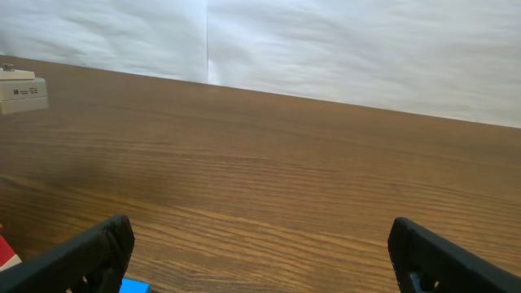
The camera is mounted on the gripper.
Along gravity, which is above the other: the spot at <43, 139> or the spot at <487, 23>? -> the spot at <487, 23>
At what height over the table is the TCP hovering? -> approximately 0.164 meters
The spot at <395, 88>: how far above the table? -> approximately 0.051 meters
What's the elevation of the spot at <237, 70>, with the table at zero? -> approximately 0.044 meters
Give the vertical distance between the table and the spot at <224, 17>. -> approximately 0.154 meters
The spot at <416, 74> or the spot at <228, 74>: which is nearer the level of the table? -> the spot at <228, 74>
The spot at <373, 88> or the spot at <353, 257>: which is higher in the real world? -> the spot at <373, 88>
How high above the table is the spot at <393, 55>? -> approximately 0.118 meters
